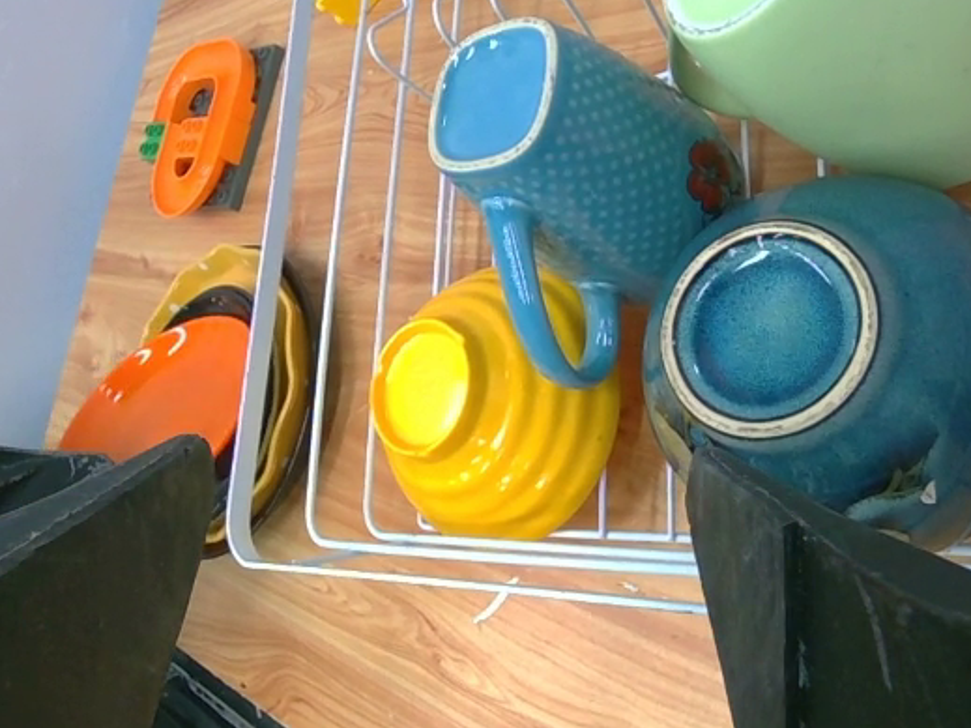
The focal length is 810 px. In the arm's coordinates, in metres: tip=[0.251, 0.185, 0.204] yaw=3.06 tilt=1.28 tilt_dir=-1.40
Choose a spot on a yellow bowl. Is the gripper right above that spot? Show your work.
Yellow bowl: pixel (494, 435)
Where the gripper would land: (802, 534)
Offset right in the picture ≈ -0.089 m
Offset up in the picture ≈ 0.038 m
Picture right, in the arm's axes = (cos(yaw), sin(yaw)) = (cos(3.06), sin(3.06)) = (-0.997, 0.082)
Picture up, in the arm's axes = (-sin(yaw), cos(yaw)) = (-0.082, -0.997)
Move = offset right · picture right + offset up · picture up = -0.089 · (-0.997, 0.082) + 0.038 · (-0.082, -0.997) = (0.086, -0.045) m
New position = tip + move = (0.251, 0.185) + (0.086, -0.045) = (0.337, 0.140) m
Distance to move = √(0.086² + (-0.045)²) = 0.097 m
Lined up (within 0.02 m)? 0.097 ≥ 0.02, so no
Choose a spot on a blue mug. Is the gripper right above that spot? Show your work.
Blue mug: pixel (857, 360)
Where the gripper would land: (802, 534)
Offset right in the picture ≈ 0.050 m
Offset up in the picture ≈ 0.032 m
Picture right, in the arm's axes = (cos(yaw), sin(yaw)) = (cos(3.06), sin(3.06)) = (-0.997, 0.082)
Picture up, in the arm's axes = (-sin(yaw), cos(yaw)) = (-0.082, -0.997)
Move = offset right · picture right + offset up · picture up = 0.050 · (-0.997, 0.082) + 0.032 · (-0.082, -0.997) = (-0.052, -0.028) m
New position = tip + move = (0.251, 0.185) + (-0.052, -0.028) = (0.199, 0.157) m
Distance to move = √((-0.052)² + (-0.028)²) = 0.059 m
Lined up (within 0.02 m)? 0.059 ≥ 0.02, so no
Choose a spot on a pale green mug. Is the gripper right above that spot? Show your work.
Pale green mug: pixel (885, 32)
Where the gripper would land: (802, 534)
Offset right in the picture ≈ 0.072 m
Offset up in the picture ≈ 0.108 m
Picture right, in the arm's axes = (cos(yaw), sin(yaw)) = (cos(3.06), sin(3.06)) = (-0.997, 0.082)
Picture up, in the arm's axes = (-sin(yaw), cos(yaw)) = (-0.082, -0.997)
Move = offset right · picture right + offset up · picture up = 0.072 · (-0.997, 0.082) + 0.108 · (-0.082, -0.997) = (-0.081, -0.102) m
New position = tip + move = (0.251, 0.185) + (-0.081, -0.102) = (0.170, 0.083) m
Distance to move = √((-0.081)² + (-0.102)²) = 0.130 m
Lined up (within 0.02 m)? 0.130 ≥ 0.02, so no
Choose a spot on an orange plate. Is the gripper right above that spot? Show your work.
Orange plate: pixel (163, 397)
Where the gripper would land: (802, 534)
Offset right in the picture ≈ -0.382 m
Offset up in the picture ≈ 0.107 m
Picture right, in the arm's axes = (cos(yaw), sin(yaw)) = (cos(3.06), sin(3.06)) = (-0.997, 0.082)
Picture up, in the arm's axes = (-sin(yaw), cos(yaw)) = (-0.082, -0.997)
Move = offset right · picture right + offset up · picture up = -0.382 · (-0.997, 0.082) + 0.107 · (-0.082, -0.997) = (0.372, -0.138) m
New position = tip + move = (0.251, 0.185) + (0.372, -0.138) = (0.623, 0.047) m
Distance to move = √(0.372² + (-0.138)²) = 0.397 m
Lined up (within 0.02 m)? 0.397 ≥ 0.02, so no
